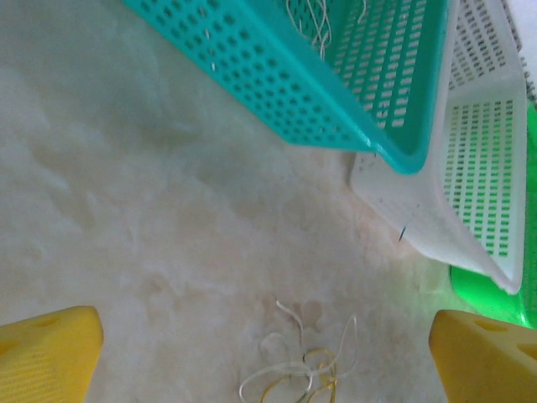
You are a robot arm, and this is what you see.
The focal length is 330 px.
* **Fingers up or down in cam image for the teal basket @ (x=379, y=80):** up
* **the teal basket @ (x=379, y=80) L/R:** right
* **gripper advance to level with the teal basket @ (x=379, y=80):** 227mm
